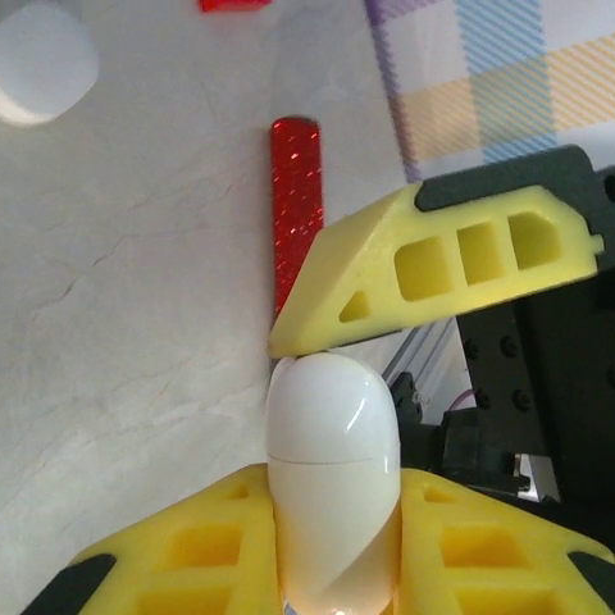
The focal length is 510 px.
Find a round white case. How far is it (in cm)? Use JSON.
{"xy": [32, 62], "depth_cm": 22.0}
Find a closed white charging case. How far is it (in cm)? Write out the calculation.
Pixel: (331, 463)
Edge pixels: (269, 483), (400, 483)
Apparent size = 400 - 269 = 131 px
Actual size ~ 2.0 cm
Depth = focal length * actual size / apparent size = 510 * 2.0 / 131 = 7.8 cm
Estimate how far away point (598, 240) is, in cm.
9.9
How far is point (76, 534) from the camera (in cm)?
25.5
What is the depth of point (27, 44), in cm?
21.8
